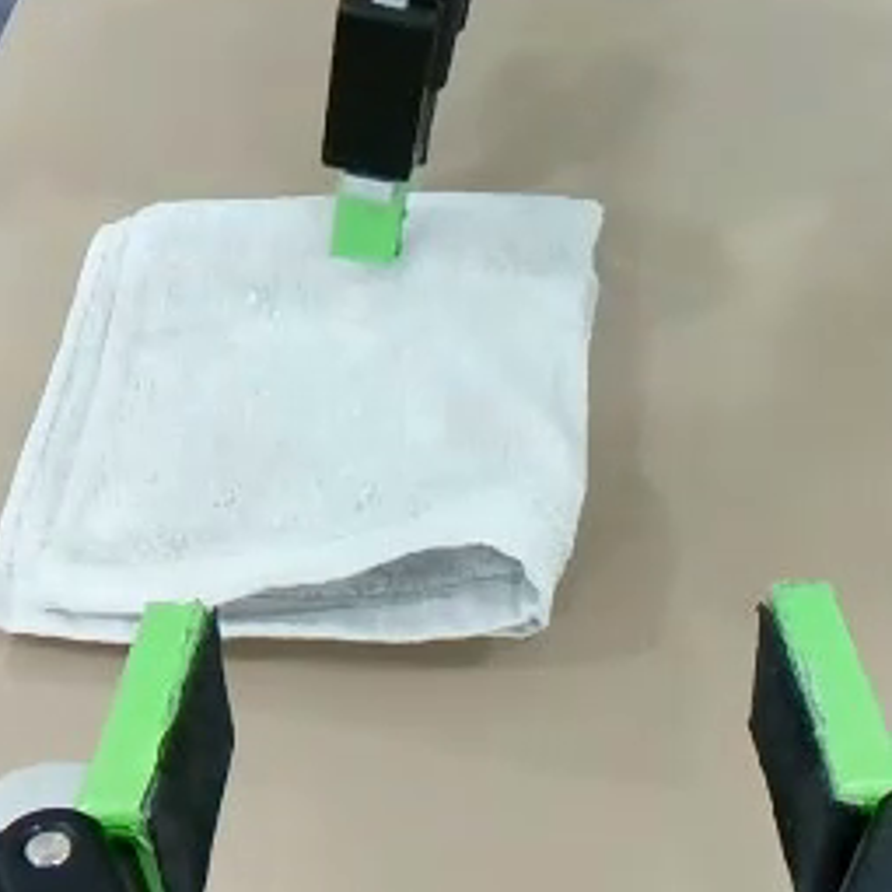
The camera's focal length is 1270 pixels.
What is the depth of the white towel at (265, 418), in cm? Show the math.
Actual size ≈ 19.1 cm
Endpoints: (36, 418), (585, 418)
Apparent size = 585 − 36 = 549 px
Depth = focal length × actual size ÷ apparent size = 1270 × 19.1 ÷ 549 = 44.2 cm
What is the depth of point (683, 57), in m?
0.547
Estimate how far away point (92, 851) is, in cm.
9.7
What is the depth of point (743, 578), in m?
0.376
